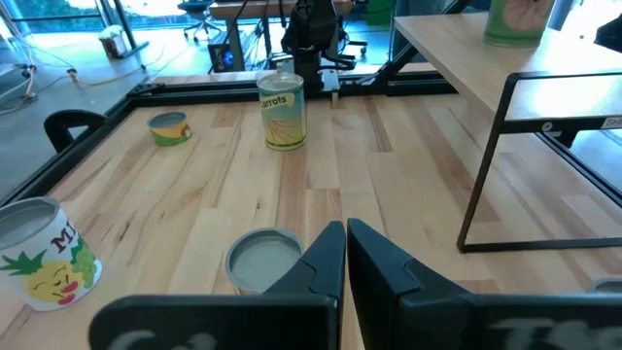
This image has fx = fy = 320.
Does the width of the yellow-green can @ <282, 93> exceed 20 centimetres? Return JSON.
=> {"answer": false}
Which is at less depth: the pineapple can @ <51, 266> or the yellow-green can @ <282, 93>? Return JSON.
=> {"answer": "pineapple can"}
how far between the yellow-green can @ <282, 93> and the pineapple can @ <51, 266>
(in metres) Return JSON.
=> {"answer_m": 0.314}
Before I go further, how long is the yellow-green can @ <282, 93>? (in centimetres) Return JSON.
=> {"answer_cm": 11.3}
